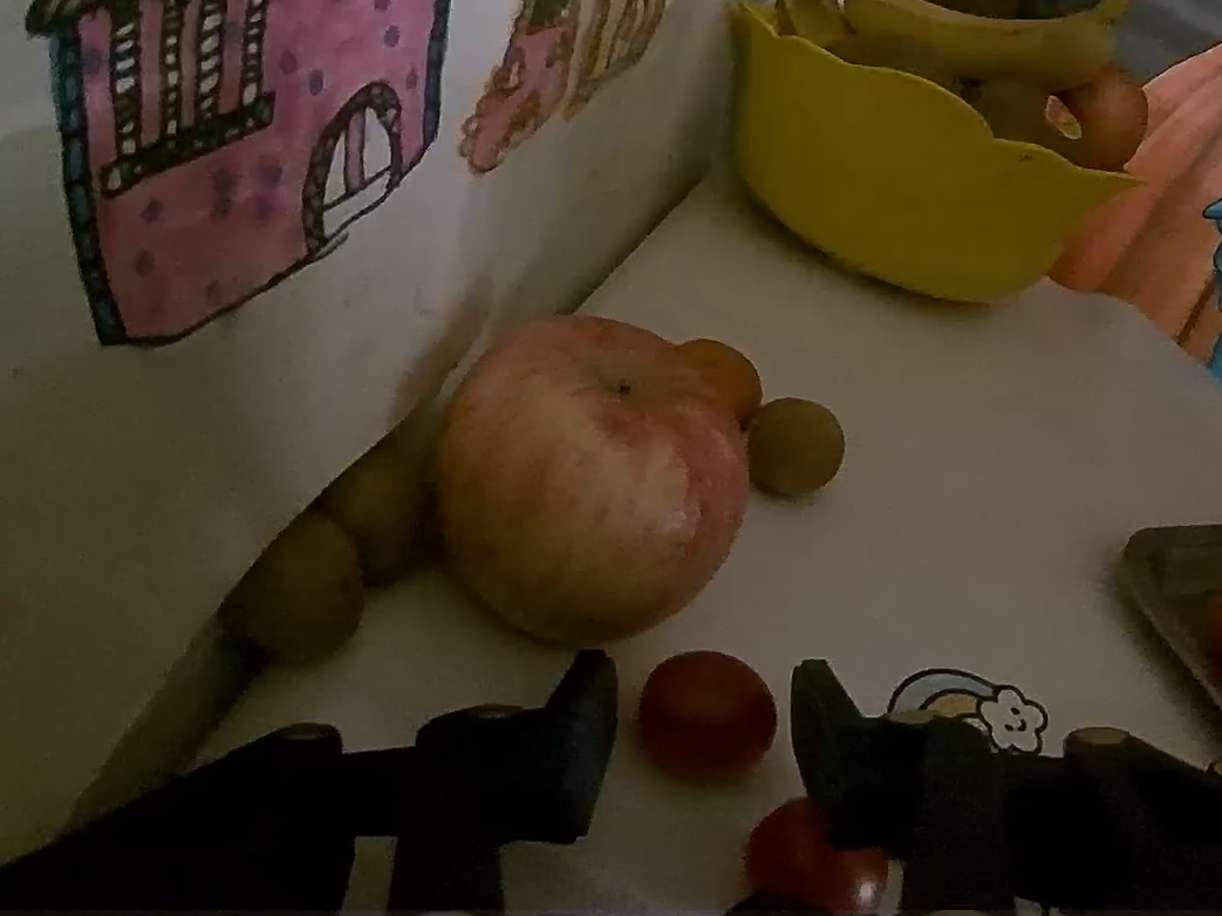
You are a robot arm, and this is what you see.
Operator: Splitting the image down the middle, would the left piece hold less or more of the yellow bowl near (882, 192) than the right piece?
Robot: less
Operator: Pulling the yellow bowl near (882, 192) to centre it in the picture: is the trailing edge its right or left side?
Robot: right
